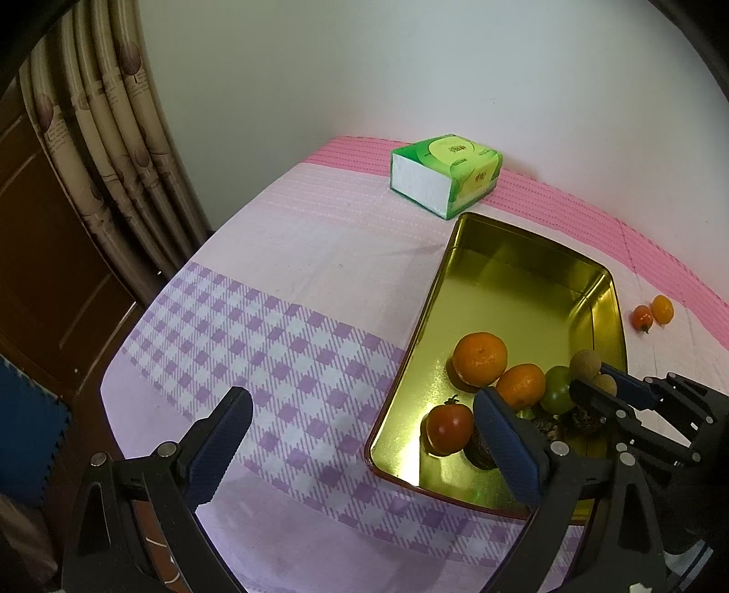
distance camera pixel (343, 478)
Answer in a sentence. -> It's roughly 16.3 centimeters from the lens.
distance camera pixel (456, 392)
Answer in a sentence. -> It's roughly 19.4 centimeters from the lens.
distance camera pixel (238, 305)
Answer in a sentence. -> It's roughly 24.9 centimeters from the lens.
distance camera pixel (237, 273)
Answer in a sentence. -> It's roughly 27.5 centimeters from the lens.
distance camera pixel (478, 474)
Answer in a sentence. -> It's roughly 15.8 centimeters from the lens.
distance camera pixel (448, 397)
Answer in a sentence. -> It's roughly 19.3 centimeters from the lens.
